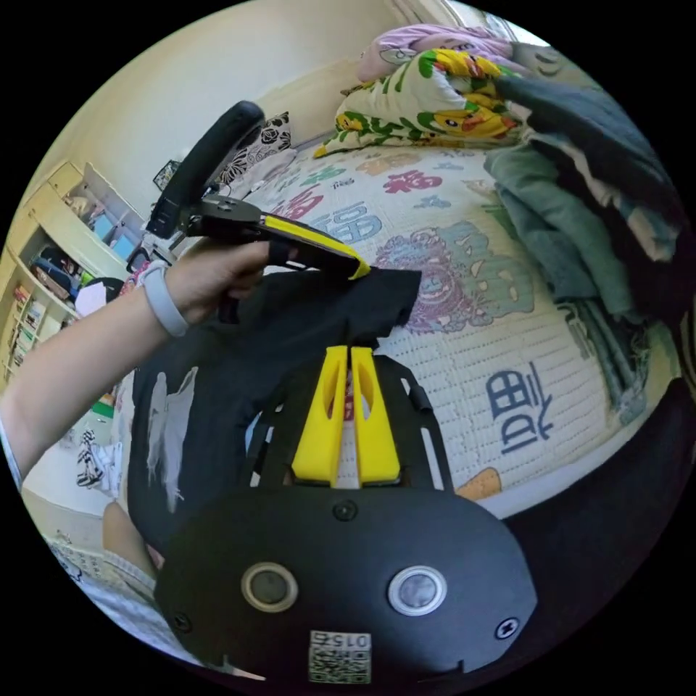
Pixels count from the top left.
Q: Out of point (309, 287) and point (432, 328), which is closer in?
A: Point (432, 328) is closer to the camera.
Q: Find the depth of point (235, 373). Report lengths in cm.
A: About 22.1 centimeters.
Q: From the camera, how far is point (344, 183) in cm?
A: Approximately 37.2 centimeters.
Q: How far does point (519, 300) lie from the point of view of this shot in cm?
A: That's 14.9 centimeters.
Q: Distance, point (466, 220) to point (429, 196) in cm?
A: approx 8.9 centimeters
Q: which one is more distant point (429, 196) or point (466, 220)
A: Point (429, 196) is the more distant one.
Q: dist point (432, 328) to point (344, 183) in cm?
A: Straight line: 42.7 centimeters.
